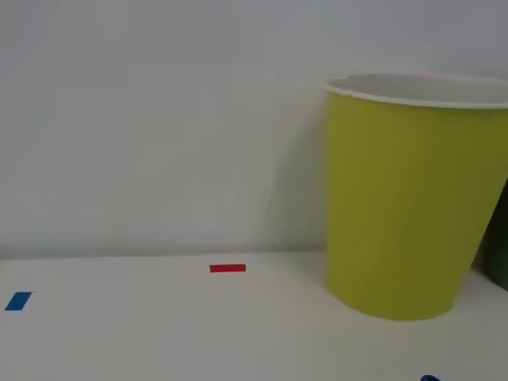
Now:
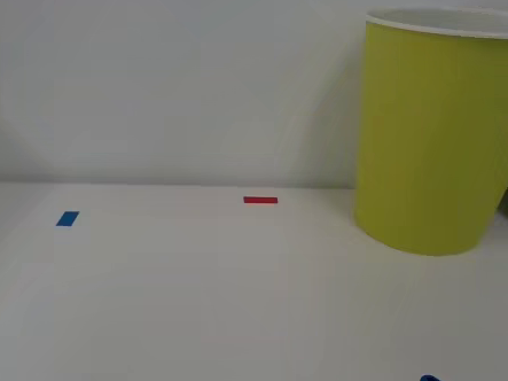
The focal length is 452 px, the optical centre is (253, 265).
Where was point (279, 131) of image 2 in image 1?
[243, 196]
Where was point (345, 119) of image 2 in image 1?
[310, 182]
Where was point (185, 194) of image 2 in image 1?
[147, 265]
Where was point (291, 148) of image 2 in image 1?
[257, 212]
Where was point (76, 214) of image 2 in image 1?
[27, 294]
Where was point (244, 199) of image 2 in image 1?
[210, 268]
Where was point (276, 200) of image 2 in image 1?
[244, 267]
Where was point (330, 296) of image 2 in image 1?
[309, 376]
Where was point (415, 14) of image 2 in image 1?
[372, 79]
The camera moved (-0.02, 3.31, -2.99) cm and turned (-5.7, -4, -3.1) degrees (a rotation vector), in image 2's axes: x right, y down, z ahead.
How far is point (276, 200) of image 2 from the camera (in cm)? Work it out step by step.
Same point in image 1: (244, 267)
Lens distortion: small
Without the rotation = (244, 267) rotated by (5.7, 4, 3.1) degrees = (277, 222)
Disparity in y = 222 − 200 = 22 px
Pixels from centre = 222 − 265 = -43 px
Depth = (focal length × move down − pixels from centre × move ahead) / disparity = (452 × 3.31 − (-43) × (-2.99)) / 22 = (1496.12 − 128.57) / 22 = 1367.55 / 22 = 62.2 cm
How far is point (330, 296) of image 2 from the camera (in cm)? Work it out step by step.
Same point in image 1: (309, 376)
Lens distortion: small
Without the rotation = (309, 376) rotated by (5.7, 4, 3.1) degrees = (335, 334)
Disparity in y = 334 − 296 = 38 px
Pixels from centre = 334 − 265 = 69 px
Depth = (focal length × move down − pixels from centre × move ahead) / disparity = (452 × 3.31 − 69 × (-2.99)) / 38 = (1496.12 − (-206.31)) / 38 = 1702.43 / 38 = 44.8 cm
